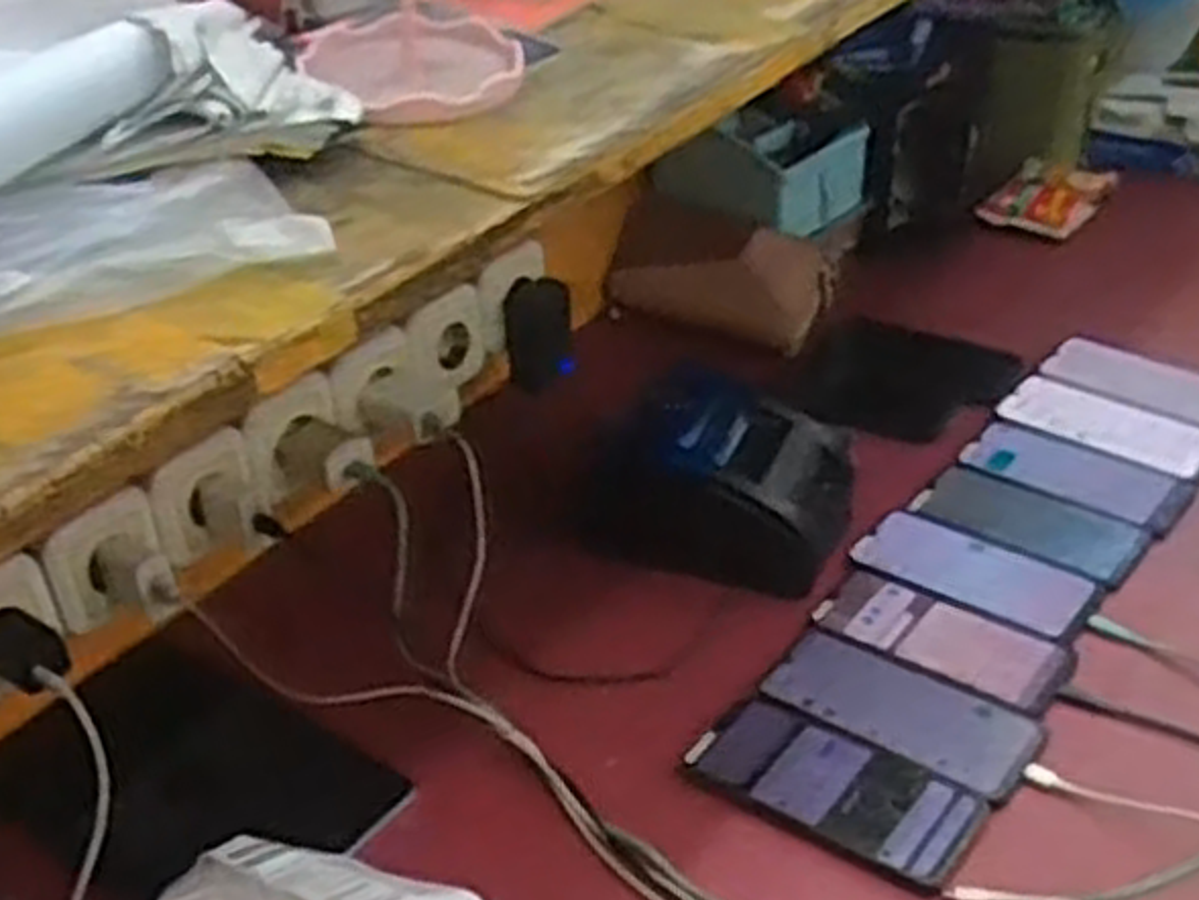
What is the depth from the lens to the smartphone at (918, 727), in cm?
87.2
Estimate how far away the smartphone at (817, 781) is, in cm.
83.3
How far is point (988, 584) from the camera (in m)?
0.984
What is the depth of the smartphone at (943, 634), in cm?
93.3
